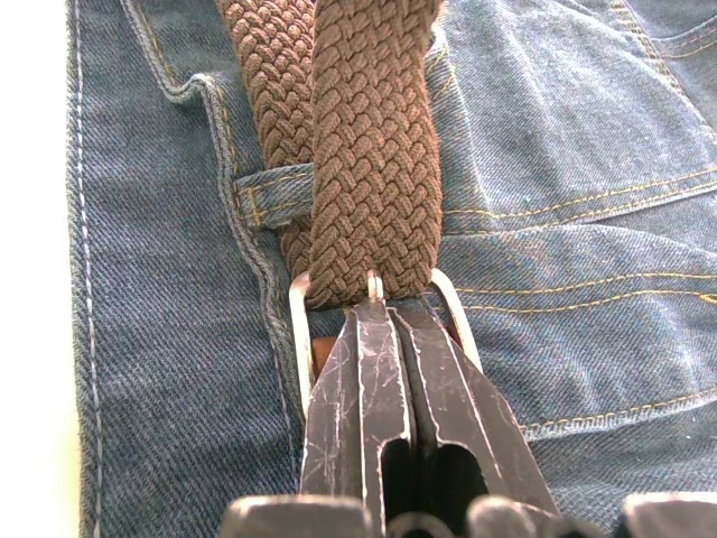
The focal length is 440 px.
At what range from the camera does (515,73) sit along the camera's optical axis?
0.17 m

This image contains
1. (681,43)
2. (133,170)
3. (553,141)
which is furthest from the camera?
(681,43)

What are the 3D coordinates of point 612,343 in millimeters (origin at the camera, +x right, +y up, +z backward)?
(74, -22, -126)

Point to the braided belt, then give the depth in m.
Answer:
[364,146], 0.096 m

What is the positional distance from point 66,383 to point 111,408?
0.01m

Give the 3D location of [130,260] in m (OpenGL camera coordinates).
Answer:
(-0.054, 0.001, -0.103)

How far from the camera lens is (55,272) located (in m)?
0.10

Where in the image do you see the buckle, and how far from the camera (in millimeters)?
(301, 335), 98 millimeters

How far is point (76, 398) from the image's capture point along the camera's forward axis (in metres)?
0.09

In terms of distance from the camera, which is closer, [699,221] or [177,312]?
[177,312]

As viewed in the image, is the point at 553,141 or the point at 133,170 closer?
the point at 133,170

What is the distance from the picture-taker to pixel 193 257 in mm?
106

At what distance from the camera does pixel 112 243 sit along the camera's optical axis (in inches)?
4.07

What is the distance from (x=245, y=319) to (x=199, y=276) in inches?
0.60

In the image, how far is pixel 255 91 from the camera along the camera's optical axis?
0.11m

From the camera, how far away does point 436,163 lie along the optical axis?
101 mm

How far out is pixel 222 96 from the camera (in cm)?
11.5

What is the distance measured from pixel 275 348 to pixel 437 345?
0.04 m

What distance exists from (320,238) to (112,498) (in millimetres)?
66
